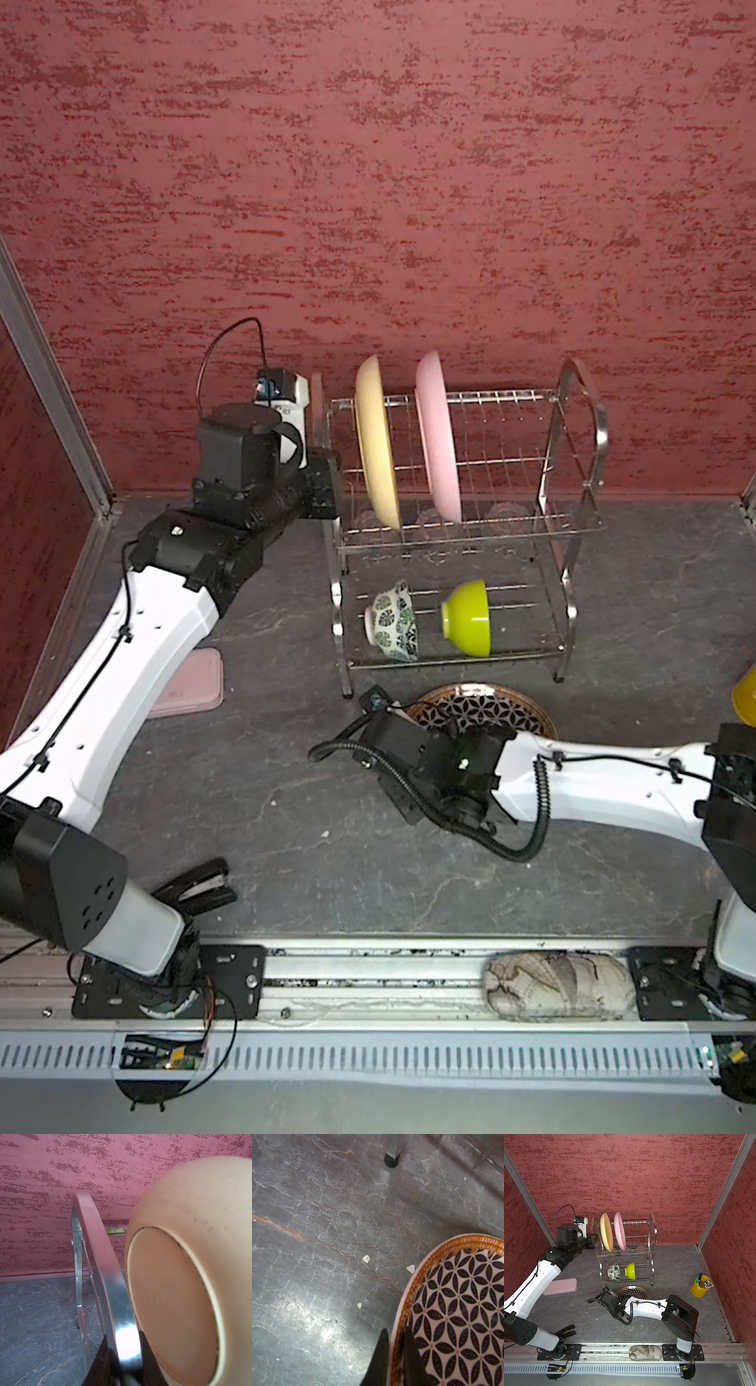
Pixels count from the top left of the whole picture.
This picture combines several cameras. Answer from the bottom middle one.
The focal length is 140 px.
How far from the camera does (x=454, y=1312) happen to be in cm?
12.7

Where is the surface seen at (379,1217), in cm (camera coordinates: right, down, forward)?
(0.2, -4.2, 15.0)

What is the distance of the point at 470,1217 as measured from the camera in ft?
0.512

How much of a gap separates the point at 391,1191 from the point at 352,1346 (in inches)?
6.05

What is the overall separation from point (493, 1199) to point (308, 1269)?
0.223 metres

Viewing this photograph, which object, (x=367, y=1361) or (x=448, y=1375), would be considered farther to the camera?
(x=367, y=1361)

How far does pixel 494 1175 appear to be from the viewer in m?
0.160

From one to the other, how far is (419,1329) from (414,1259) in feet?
0.217

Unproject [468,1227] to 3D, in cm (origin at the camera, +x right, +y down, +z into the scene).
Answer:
(10.7, -3.6, 15.5)

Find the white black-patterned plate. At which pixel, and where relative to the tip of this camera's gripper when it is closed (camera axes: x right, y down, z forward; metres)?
(488, 1319), offset (0.103, 0.008, 0.038)

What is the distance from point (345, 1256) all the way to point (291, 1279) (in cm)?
5.3

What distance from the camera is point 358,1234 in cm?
14.8

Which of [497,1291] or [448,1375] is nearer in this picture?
[448,1375]

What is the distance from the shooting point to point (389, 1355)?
0.080 metres

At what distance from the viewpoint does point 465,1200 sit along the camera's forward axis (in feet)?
0.514

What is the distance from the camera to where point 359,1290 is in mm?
145

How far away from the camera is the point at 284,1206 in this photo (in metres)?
0.145
